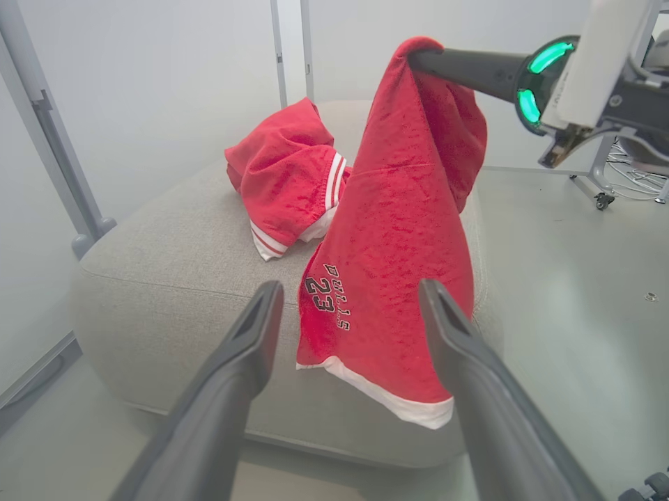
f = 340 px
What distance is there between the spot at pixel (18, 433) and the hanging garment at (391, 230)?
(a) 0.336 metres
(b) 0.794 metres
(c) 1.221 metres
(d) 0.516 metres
(b) 0.794 metres
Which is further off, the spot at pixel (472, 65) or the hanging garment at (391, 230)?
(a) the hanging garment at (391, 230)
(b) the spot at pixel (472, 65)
(a) the hanging garment at (391, 230)
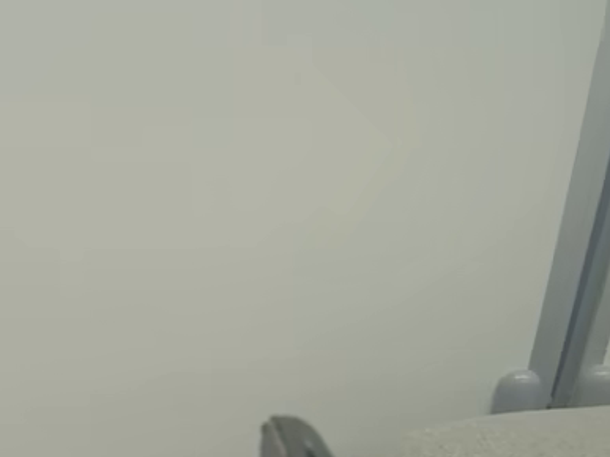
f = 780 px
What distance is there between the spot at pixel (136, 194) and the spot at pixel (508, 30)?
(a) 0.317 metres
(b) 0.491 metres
(a) 0.317 metres
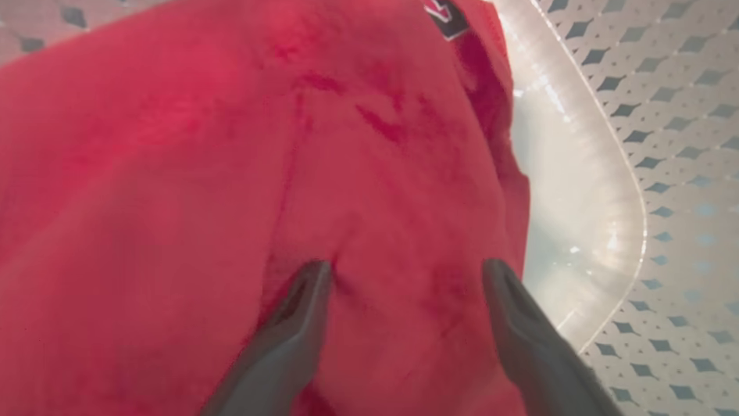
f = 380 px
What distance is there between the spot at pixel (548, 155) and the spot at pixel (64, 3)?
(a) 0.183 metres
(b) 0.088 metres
(a) 0.183 metres
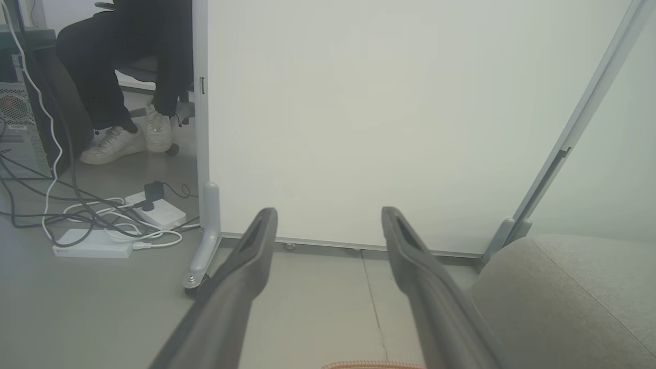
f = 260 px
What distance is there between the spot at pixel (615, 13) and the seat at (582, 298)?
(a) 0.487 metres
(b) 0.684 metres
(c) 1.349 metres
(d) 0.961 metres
(b) 0.684 metres
